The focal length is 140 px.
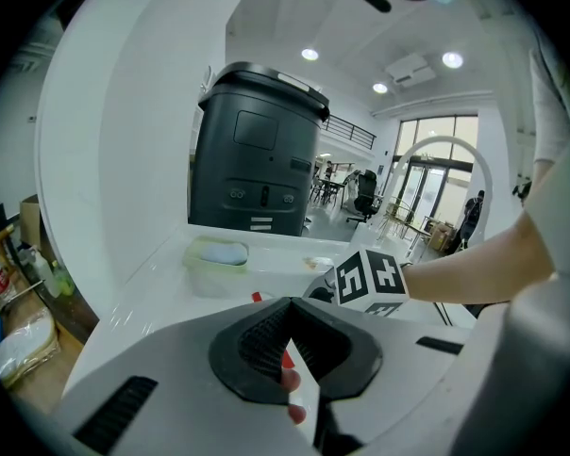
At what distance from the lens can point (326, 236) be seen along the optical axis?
201.0cm

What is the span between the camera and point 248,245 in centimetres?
31.1

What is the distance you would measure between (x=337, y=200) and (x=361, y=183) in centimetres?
182.1

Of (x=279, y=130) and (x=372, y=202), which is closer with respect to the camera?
(x=279, y=130)

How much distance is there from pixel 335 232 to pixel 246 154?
198.3 cm

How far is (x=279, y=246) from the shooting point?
34.0 centimetres

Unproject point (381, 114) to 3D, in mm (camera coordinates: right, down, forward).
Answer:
(3864, -4597, 4172)

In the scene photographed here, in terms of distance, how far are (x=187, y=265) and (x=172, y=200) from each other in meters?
0.144

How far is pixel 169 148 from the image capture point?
20.0cm

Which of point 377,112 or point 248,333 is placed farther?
point 377,112

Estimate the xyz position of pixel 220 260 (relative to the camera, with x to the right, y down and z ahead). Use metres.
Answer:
(-0.113, 0.057, 0.234)

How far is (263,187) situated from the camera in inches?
22.29

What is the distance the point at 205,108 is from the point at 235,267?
613mm

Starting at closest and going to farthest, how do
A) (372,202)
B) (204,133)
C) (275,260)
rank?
(275,260) → (204,133) → (372,202)

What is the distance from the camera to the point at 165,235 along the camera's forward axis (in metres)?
0.242

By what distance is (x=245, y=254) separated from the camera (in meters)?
0.271

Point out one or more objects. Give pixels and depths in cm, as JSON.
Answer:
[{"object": "green dish", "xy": [218, 254], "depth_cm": 24.2}, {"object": "marker cube", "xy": [371, 279], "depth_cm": 12.8}, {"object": "sink", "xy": [157, 273], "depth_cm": 17.3}, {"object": "black bin", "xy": [259, 151], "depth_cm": 49.8}]

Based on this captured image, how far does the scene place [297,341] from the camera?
0.092 metres
